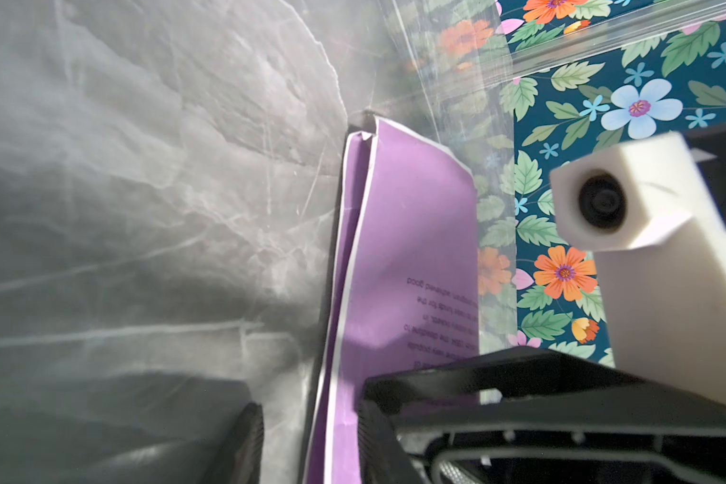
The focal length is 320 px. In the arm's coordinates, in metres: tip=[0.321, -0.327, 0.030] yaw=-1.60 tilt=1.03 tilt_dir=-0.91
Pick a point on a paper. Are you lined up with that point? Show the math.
Paper: pixel (408, 227)
Going straight down, the gripper lands at: (276, 404)
Error right in the image ≈ 0.065 m
Error up in the image ≈ 0.060 m
Image right, in the arm's axes = (cos(yaw), sin(yaw)) = (cos(-1.60), sin(-1.60)) = (-0.029, -1.000)
Image up, in the arm's axes = (-sin(yaw), cos(yaw)) = (1.000, -0.029)
Move = error right × image right + error up × image up = 0.065 × (-0.029, -1.000) + 0.060 × (1.000, -0.029) = (0.058, -0.067) m
New position = tip + move = (0.321, -0.327) + (0.058, -0.067) = (0.379, -0.394) m
Distance to move = √(0.058² + (-0.067)²) = 0.089 m
Lined up (within 0.02 m)? 0.089 ≥ 0.02, so no
